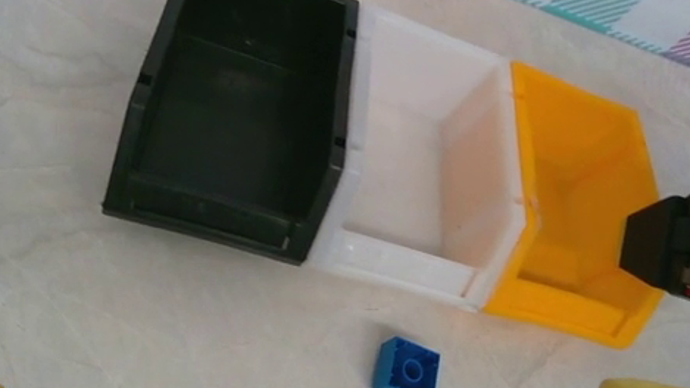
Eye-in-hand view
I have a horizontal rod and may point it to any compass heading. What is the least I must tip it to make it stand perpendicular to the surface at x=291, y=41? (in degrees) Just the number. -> 4
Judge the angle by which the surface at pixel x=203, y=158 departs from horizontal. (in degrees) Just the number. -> 2
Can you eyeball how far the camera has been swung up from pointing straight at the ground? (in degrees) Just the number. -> 38
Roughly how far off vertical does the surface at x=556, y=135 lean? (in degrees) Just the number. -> 1
